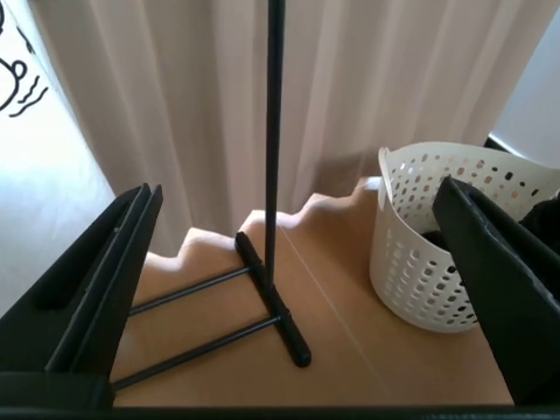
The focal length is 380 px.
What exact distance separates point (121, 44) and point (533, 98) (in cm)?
121.1

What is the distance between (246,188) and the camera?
3.541 ft

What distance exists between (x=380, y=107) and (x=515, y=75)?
1.608ft

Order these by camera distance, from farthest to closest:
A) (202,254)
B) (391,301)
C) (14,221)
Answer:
(202,254)
(391,301)
(14,221)

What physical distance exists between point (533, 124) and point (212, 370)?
1222 millimetres

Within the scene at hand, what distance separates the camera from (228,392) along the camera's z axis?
846 mm

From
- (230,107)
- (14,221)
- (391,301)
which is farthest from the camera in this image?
(391,301)

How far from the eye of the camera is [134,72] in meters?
0.69

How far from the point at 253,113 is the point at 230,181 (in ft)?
0.58

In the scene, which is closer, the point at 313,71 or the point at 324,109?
the point at 313,71

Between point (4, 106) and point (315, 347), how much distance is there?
0.78m

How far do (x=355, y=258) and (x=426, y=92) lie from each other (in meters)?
0.52

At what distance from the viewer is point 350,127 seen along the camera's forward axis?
1049mm

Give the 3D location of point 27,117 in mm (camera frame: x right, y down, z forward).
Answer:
(-331, -122, 487)

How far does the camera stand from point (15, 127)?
482 mm

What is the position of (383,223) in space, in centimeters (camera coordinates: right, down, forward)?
(21.9, 2.8, 82.2)

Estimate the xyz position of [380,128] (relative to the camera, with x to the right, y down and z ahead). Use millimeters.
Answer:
(295, -239, 1130)

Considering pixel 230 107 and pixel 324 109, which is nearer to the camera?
pixel 230 107

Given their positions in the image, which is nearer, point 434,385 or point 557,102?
point 434,385

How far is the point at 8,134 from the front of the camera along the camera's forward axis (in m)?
0.48

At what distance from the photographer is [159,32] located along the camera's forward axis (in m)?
0.70

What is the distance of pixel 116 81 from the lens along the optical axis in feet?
2.12

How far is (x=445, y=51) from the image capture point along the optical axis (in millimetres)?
1021
